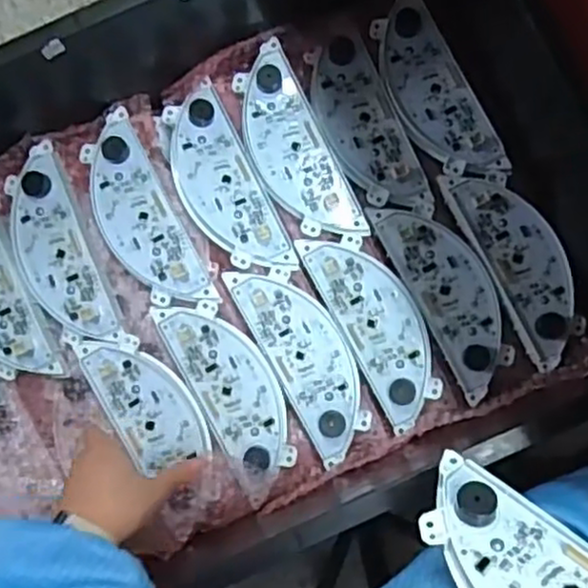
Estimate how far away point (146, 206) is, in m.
0.597
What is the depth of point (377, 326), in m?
0.581
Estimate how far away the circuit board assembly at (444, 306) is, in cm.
58.8
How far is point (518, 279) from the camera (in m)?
0.581
